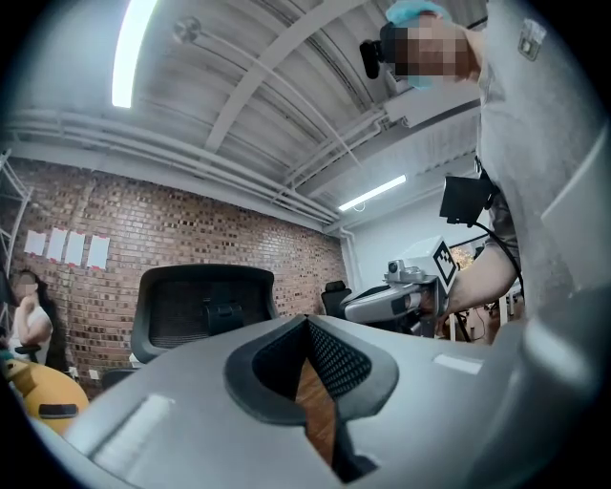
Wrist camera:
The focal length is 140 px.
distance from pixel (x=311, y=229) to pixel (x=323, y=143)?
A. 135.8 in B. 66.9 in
B
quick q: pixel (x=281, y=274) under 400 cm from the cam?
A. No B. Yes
B
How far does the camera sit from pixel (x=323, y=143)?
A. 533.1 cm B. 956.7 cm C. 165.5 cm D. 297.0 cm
C
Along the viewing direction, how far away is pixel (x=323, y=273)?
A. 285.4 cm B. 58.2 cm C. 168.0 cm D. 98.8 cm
A
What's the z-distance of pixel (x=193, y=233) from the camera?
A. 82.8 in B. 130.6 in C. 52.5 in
C
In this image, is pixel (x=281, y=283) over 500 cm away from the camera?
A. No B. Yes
A
